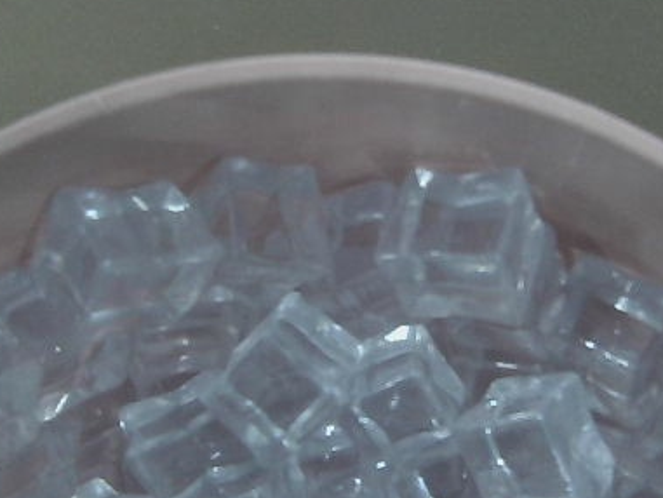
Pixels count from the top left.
**Question:** Looking at this photo, what's the depth of pixel x=404, y=493? Round it. Tell me briefly.
**Answer:** 16 cm or so.

**Question:** How far is pixel x=287, y=476 from pixel x=119, y=490? Round it. Tell me briefly.
**Answer:** About 3 cm apart.

**Question:** Looking at this photo, is pixel x=194, y=117 farther from the camera than pixel x=456, y=84? (yes/no)
**Answer:** no

**Question:** Tell me whether pixel x=279, y=359 is closer to the camera than pixel x=141, y=53. (yes/no)
**Answer:** yes

